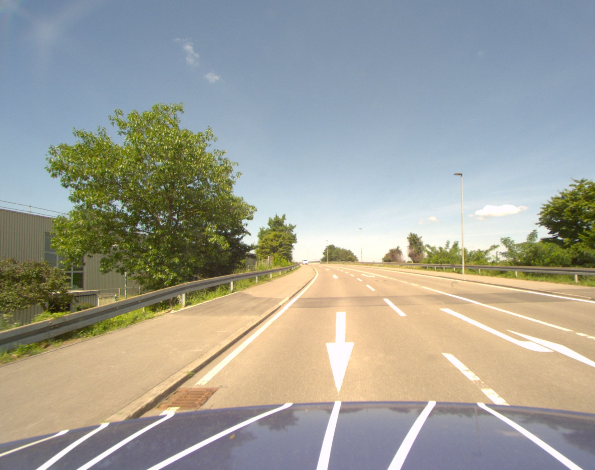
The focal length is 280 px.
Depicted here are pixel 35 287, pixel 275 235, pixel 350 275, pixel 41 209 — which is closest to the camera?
pixel 35 287

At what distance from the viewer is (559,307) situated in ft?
23.9

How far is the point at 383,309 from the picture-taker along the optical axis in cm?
857

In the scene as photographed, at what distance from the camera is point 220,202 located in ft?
61.8

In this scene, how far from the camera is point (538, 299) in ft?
28.7

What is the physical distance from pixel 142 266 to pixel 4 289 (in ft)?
14.6

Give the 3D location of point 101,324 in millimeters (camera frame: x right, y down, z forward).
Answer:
(-3842, 1827, 6070)

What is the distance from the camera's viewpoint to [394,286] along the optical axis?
15174 millimetres

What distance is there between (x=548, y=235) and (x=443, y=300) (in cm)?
1118

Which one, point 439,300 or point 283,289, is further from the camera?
point 283,289

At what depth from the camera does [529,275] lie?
14.3m

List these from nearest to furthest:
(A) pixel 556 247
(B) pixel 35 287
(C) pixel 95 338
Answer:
(C) pixel 95 338 → (A) pixel 556 247 → (B) pixel 35 287

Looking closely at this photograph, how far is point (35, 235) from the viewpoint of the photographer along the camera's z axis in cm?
2906

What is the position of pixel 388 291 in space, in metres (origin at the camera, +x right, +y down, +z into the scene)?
(4.57, 2.77, 13.06)

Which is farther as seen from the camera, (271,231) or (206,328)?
(271,231)

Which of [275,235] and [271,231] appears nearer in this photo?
[275,235]

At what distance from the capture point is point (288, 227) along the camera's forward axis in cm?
5584

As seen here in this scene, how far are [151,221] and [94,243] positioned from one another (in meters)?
2.96

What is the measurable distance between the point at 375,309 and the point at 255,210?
31.1ft

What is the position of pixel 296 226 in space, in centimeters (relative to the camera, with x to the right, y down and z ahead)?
(33, -167, 5728)

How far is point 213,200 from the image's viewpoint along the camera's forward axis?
17523mm

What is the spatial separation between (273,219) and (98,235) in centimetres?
4207

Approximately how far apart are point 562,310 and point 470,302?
2.52m
